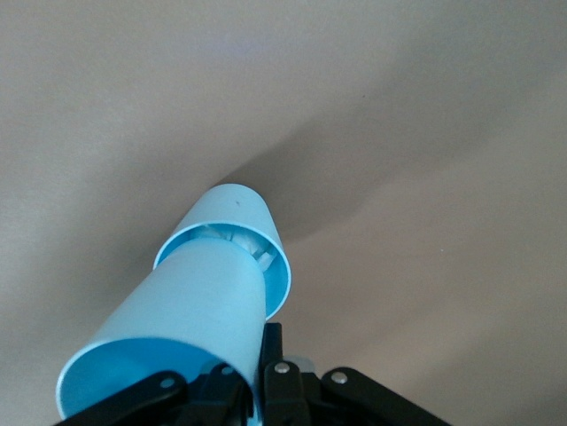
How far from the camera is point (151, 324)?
0.116 m

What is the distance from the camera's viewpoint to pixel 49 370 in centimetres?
30.1

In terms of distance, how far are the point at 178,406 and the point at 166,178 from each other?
167mm

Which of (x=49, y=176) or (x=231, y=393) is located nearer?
(x=231, y=393)

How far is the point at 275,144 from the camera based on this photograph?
0.784 feet

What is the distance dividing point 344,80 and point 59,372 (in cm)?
33.9

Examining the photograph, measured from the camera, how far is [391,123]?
0.239 m

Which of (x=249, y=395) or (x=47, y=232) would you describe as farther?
(x=47, y=232)

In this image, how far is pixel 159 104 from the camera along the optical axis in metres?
0.221

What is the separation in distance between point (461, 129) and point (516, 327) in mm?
214

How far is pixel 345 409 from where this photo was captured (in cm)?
10.1

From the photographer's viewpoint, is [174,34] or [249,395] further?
[174,34]

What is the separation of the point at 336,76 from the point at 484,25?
9.8 centimetres

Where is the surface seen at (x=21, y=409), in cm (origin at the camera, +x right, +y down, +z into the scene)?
(-24.6, 18.1, 31.7)

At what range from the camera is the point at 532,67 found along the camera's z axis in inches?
9.02

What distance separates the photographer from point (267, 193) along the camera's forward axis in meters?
0.254

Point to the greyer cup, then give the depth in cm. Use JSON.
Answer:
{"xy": [252, 232], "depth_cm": 18.8}

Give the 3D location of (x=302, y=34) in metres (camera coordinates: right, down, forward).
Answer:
(0.010, -0.111, 0.211)
